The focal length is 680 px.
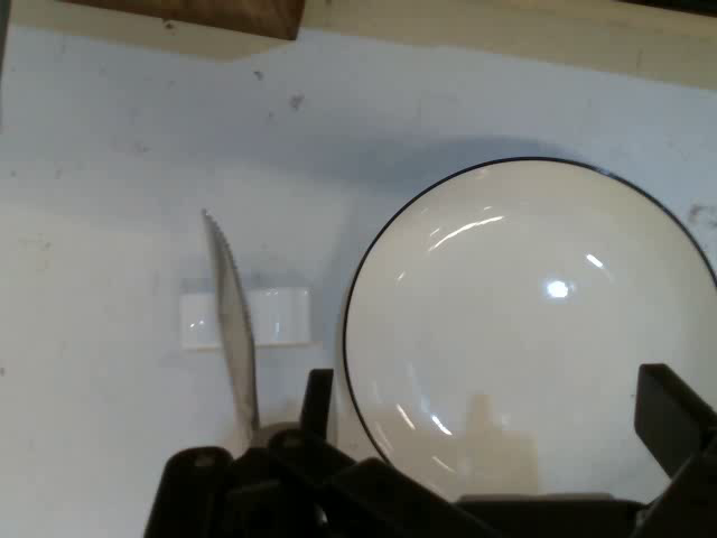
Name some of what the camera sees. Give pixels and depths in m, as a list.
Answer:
- plate (525, 325): 0.360 m

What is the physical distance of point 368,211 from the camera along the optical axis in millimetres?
379

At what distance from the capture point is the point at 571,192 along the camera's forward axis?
35.2 centimetres

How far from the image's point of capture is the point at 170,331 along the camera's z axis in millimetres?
387

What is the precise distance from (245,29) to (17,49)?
146 mm

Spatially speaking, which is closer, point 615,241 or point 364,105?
point 615,241

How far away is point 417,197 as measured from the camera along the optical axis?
35.5 cm

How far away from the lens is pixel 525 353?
14.14 inches

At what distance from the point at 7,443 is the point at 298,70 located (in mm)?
272

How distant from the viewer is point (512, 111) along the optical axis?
37.4 cm

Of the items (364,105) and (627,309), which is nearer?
(627,309)

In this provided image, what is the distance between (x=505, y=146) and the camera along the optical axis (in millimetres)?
373

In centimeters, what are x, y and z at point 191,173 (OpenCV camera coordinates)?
(-9.8, -5.5, 39.5)

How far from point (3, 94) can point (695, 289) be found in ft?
1.342

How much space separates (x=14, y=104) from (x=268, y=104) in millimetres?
158

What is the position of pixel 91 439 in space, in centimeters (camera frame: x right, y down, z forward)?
(-15.1, 9.7, 38.6)

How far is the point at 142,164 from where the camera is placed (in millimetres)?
400
